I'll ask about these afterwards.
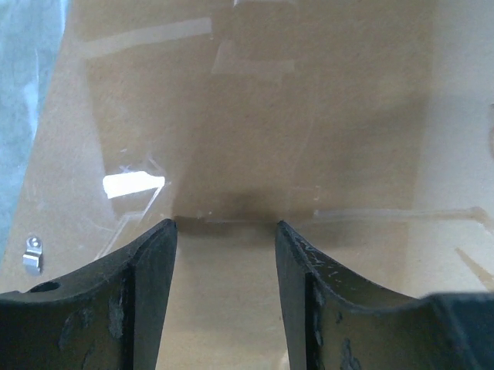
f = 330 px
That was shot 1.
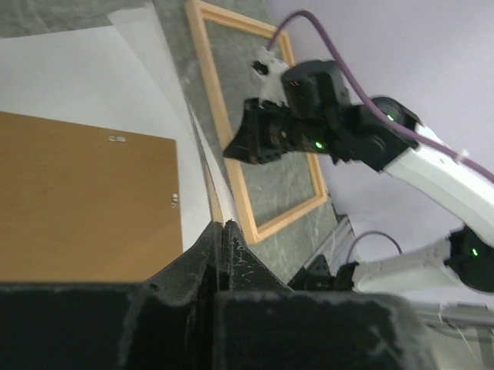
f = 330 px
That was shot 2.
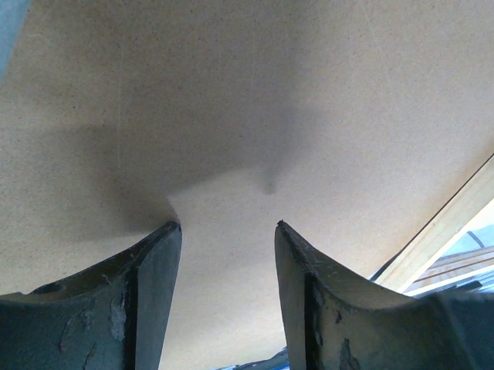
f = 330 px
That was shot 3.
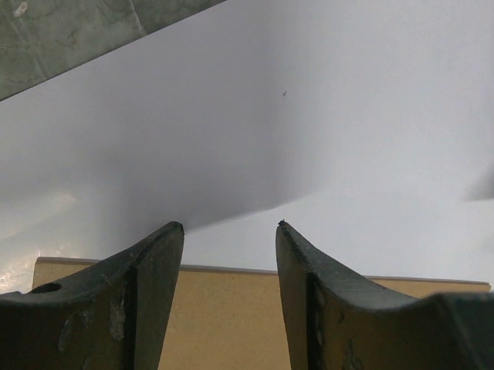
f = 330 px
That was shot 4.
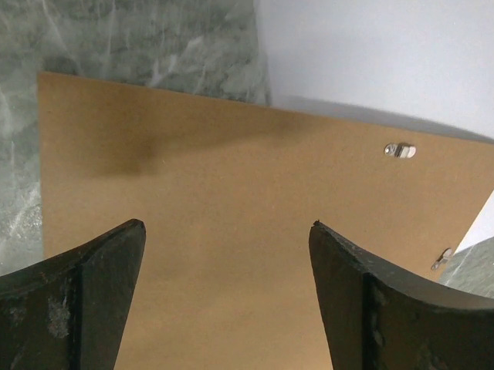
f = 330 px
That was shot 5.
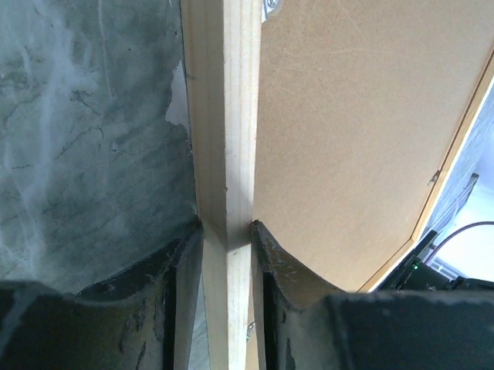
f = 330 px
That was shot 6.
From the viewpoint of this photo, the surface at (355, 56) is 159 mm away.
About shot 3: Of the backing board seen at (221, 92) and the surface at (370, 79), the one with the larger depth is the surface at (370, 79).
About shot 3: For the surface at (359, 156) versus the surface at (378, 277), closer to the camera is the surface at (359, 156).
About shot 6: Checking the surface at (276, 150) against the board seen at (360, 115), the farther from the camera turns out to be the board seen at (360, 115).
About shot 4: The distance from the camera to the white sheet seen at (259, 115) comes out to 146 mm.
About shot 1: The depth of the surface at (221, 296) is 178 mm.
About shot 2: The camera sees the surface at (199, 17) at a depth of 608 mm.
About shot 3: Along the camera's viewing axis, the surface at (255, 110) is 124 mm out.
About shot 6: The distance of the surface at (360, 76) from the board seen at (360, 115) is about 26 mm.
